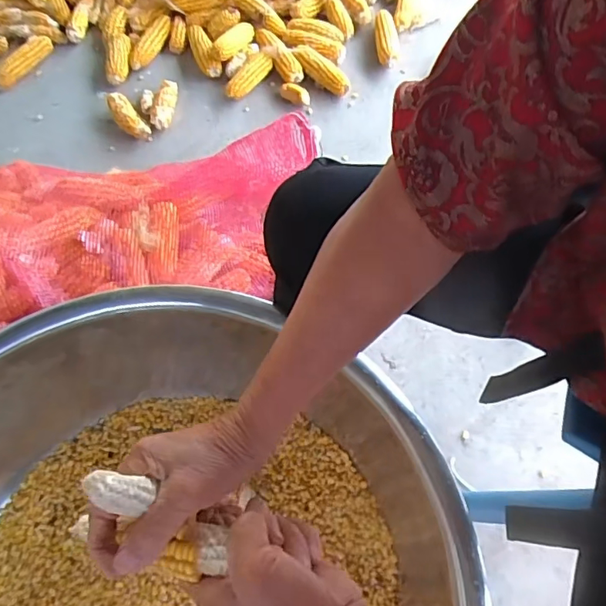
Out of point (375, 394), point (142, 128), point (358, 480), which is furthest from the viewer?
point (142, 128)

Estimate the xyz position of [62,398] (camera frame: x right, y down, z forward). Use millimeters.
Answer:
(-350, 140, 738)

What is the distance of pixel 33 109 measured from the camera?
105.6 centimetres

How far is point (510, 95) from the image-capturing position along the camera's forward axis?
23.3cm

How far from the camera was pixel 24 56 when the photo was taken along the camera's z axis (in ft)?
3.609

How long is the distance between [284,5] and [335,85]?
267 mm

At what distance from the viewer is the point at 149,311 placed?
67.3 cm

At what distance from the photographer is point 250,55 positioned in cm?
109.8

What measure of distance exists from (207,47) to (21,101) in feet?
1.338

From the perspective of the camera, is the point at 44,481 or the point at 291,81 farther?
the point at 291,81

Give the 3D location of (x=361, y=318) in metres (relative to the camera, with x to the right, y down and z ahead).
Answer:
(0.038, 0.010, 0.330)

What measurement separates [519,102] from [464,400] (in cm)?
64.5

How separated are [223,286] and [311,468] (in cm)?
32.9

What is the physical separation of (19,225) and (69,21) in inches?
25.46

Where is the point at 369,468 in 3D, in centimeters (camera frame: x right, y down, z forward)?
(9.6, 23.9, 73.3)

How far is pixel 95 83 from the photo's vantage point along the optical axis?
1119 mm

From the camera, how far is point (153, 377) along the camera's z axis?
0.779 meters

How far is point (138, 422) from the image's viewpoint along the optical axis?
0.775 meters

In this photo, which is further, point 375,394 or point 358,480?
point 358,480

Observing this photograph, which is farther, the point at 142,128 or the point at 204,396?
the point at 142,128

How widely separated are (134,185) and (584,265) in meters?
0.813

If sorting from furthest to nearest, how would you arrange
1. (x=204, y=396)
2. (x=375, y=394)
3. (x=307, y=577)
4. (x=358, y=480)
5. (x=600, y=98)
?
(x=204, y=396), (x=358, y=480), (x=375, y=394), (x=307, y=577), (x=600, y=98)

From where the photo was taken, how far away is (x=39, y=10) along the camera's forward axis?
1.146m
